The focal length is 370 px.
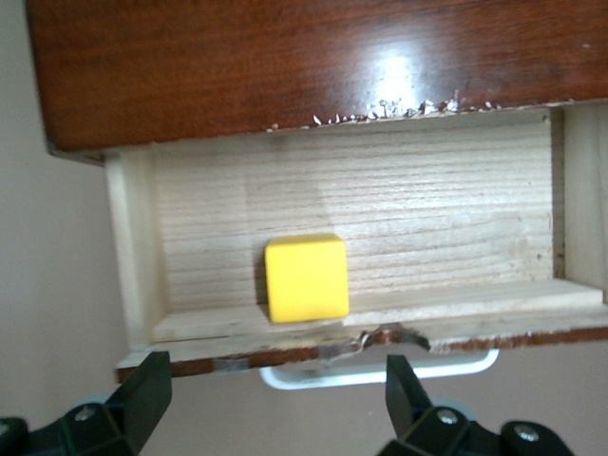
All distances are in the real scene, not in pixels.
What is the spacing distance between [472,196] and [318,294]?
14.2 cm

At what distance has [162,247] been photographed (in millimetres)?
274

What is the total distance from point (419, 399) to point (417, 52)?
0.161 meters

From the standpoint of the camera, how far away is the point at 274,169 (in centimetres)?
27.2

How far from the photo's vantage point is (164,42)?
18.4 cm

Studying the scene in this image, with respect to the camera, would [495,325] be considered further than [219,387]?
No

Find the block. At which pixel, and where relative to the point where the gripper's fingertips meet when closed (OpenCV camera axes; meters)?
(306,277), offset (0.011, -0.030, 0.065)

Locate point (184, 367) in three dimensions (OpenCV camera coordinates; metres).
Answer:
(-0.070, 0.079, 0.211)

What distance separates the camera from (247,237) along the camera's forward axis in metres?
0.276

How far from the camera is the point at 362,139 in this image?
270mm

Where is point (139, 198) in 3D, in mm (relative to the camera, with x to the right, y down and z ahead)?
(-110, -21, 241)

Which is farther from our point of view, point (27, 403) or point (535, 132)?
point (27, 403)

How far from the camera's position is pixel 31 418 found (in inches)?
15.62

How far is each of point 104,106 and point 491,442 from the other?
21.4 centimetres

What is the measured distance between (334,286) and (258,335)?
57 millimetres

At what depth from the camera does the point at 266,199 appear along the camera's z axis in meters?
0.274

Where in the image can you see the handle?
[380, 371]

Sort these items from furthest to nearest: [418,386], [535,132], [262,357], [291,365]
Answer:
[535,132]
[291,365]
[262,357]
[418,386]

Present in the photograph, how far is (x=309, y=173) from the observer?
0.272 m
